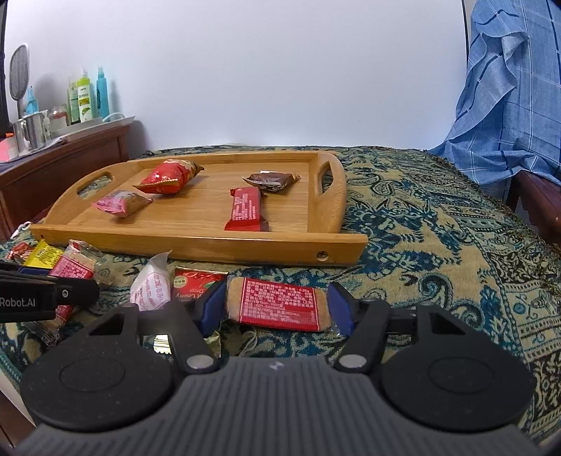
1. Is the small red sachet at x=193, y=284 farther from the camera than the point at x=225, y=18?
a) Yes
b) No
b)
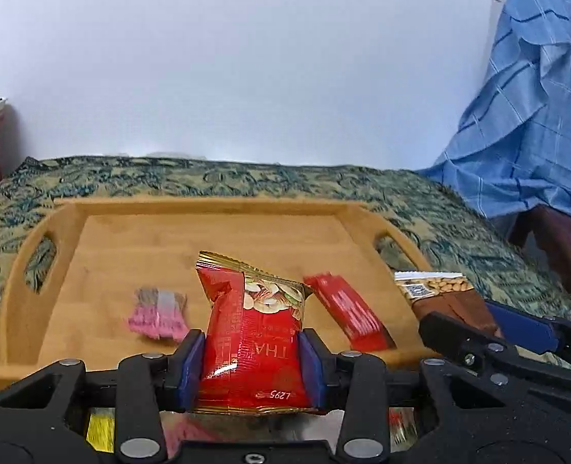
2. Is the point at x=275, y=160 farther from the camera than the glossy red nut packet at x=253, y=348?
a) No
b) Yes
b)
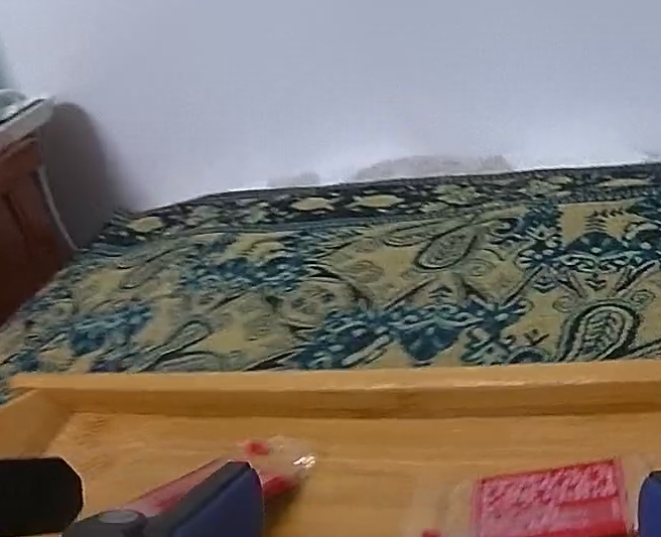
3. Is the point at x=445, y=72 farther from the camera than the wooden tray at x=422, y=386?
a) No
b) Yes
b)
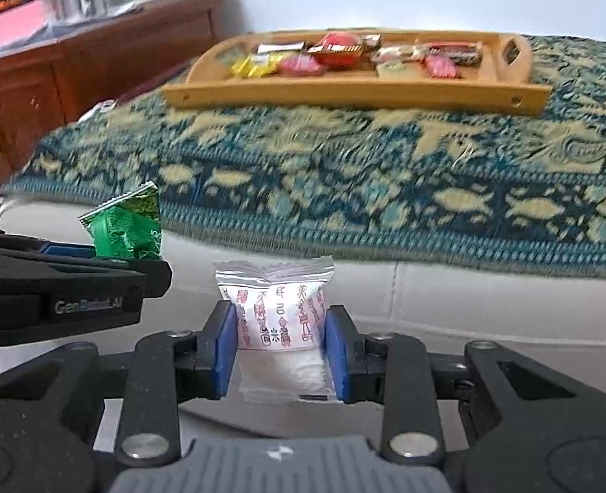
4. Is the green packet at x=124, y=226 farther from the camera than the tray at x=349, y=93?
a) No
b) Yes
a)
